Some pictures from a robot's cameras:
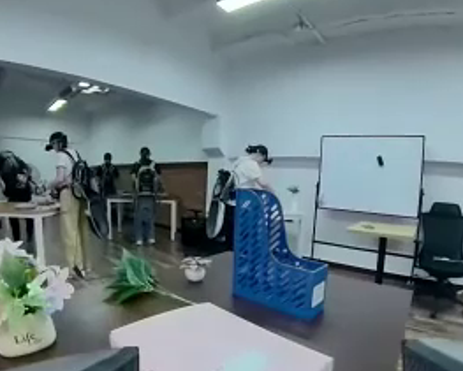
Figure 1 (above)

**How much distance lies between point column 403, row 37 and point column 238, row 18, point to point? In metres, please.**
2.09 m

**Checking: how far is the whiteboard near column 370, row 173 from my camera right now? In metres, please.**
2.66 m

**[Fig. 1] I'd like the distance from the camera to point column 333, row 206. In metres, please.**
2.92 m

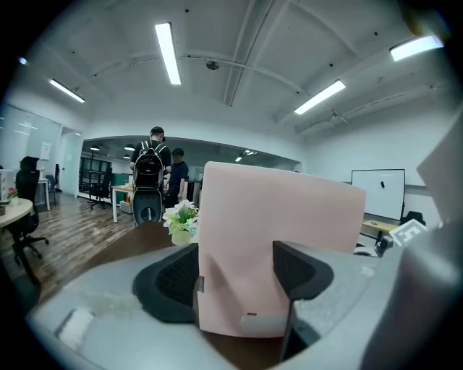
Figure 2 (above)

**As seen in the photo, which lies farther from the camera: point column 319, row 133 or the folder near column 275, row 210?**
Point column 319, row 133

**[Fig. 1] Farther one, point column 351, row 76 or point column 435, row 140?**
Point column 351, row 76

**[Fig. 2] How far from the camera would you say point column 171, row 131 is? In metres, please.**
2.49 m

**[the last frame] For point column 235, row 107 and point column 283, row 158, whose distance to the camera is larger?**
Point column 283, row 158

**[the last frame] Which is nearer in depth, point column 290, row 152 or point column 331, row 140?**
Point column 331, row 140

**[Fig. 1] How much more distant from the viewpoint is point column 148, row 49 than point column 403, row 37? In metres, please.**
0.65 m

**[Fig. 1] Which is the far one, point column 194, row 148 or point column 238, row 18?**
Point column 194, row 148

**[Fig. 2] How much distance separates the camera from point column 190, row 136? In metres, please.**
2.62 m

